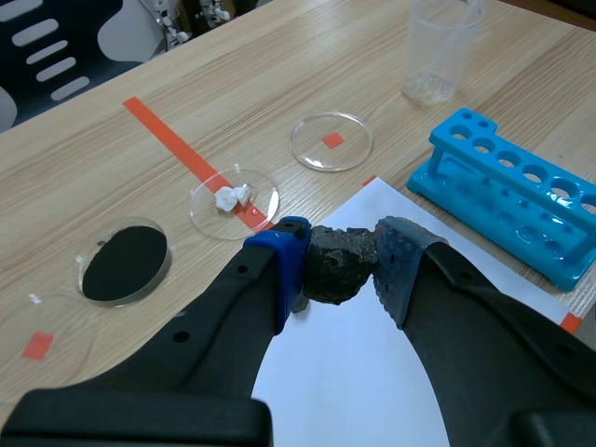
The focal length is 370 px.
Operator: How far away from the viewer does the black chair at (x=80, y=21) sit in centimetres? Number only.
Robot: 87.9
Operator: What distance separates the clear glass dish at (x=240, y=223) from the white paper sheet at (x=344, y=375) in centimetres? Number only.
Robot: 16.3
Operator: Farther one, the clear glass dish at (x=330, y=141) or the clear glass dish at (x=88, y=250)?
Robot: clear glass dish at (x=330, y=141)
